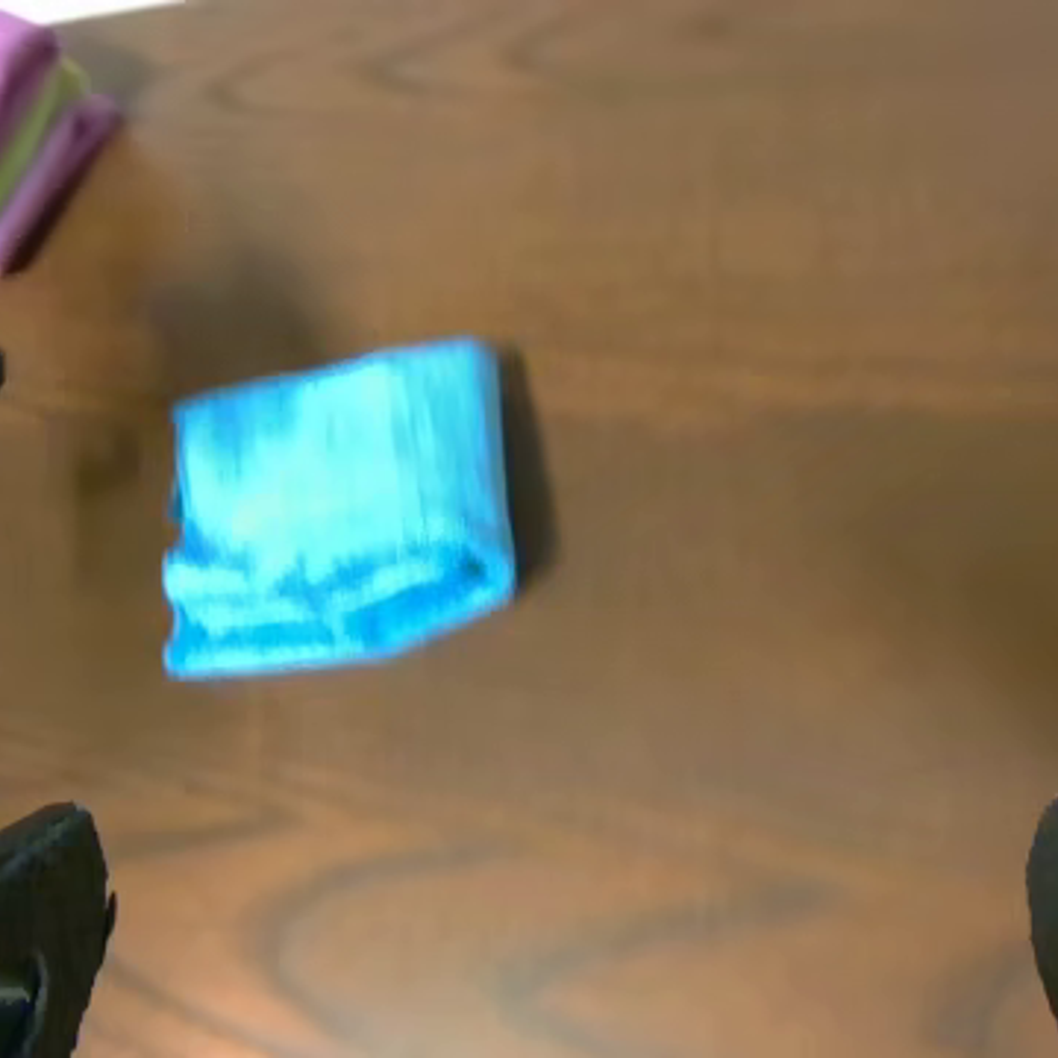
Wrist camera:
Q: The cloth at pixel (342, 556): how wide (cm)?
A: ~13.4 cm.
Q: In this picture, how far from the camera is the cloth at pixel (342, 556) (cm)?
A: ~36.6 cm.
